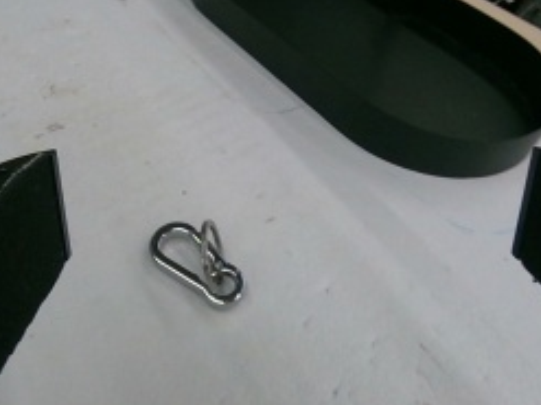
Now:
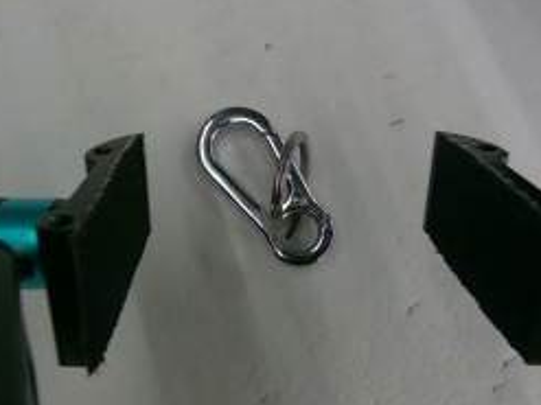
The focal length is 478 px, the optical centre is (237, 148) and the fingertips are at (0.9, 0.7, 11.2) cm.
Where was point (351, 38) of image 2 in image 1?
[233, 180]
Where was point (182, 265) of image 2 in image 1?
[152, 325]
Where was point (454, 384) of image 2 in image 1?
[345, 363]
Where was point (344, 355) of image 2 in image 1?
[270, 360]
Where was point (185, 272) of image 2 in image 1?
[154, 328]
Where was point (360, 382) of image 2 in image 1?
[284, 375]
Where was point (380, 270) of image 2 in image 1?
[280, 303]
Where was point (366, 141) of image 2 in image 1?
[254, 232]
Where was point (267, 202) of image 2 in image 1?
[201, 272]
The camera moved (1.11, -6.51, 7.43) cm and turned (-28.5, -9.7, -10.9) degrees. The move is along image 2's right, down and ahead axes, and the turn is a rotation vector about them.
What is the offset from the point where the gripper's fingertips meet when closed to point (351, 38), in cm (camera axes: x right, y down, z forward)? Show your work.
Match in image 1: (233, 180)
Lens distortion: small
With the camera's turn undone = (233, 180) rotated by (28.5, 9.7, 10.9) degrees = (338, -65)
Parallax in y = -65 − 38 = -103 px
Pixels from centre = -65 − 148 = -213 px
Depth = (focal length × move down − pixels from centre × move ahead) / parallax = (478 × (-6.51) − (-213) × 7.43) / (-103) = (-3111.78 − (-1582.59)) / (-103) = -1529.19 / (-103) = 14.8 cm
Right of the camera = (x − centre x) × depth / focal length = (351 − 237) × 14.8 / 478 = 3.5 cm
Down from the camera = (y − centre y) × depth / focal length = (38 − 148) × 14.8 / 478 = -3.4 cm
From the fingertips = (right, down, depth) − fingertips = (3.5, -3.4, 14.8) − (0.9, 0.7, 11.2) = (2.6, -4.1, 3.6) cm
Between the fingers? no
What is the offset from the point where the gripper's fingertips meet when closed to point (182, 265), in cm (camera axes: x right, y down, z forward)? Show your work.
Match in image 1: (152, 325)
Lens distortion: small
With the camera's turn undone = (152, 325) rotated by (28.5, 9.7, 10.9) degrees = (229, 69)
Parallax in y = 69 − 265 = -196 px
Pixels from centre = 69 − 148 = -79 px
Depth = (focal length × move down − pixels from centre × move ahead) / parallax = (478 × (-6.51) − (-79) × 7.43) / (-196) = (-3111.78 − (-586.97)) / (-196) = -2524.81 / (-196) = 12.9 cm
Right of the camera = (x − centre x) × depth / focal length = (182 − 237) × 12.9 / 478 = -1.5 cm
Down from the camera = (y − centre y) × depth / focal length = (265 − 148) × 12.9 / 478 = 3.2 cm
From the fingertips = (right, down, depth) − fingertips = (-1.5, 3.2, 12.9) − (0.9, 0.7, 11.2) = (-2.4, 2.5, 1.7) cm
Between the fingers? no
